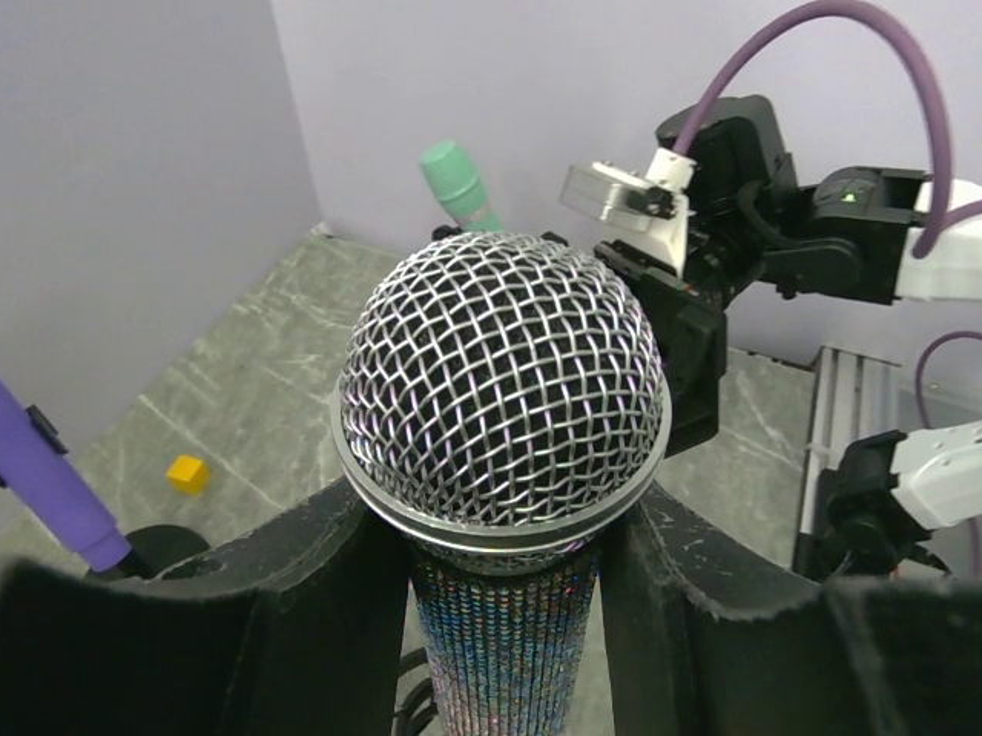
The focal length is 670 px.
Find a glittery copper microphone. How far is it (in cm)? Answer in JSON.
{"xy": [502, 410], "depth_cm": 8.5}
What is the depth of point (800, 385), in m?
0.779
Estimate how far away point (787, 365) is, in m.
0.806
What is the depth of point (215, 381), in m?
0.749
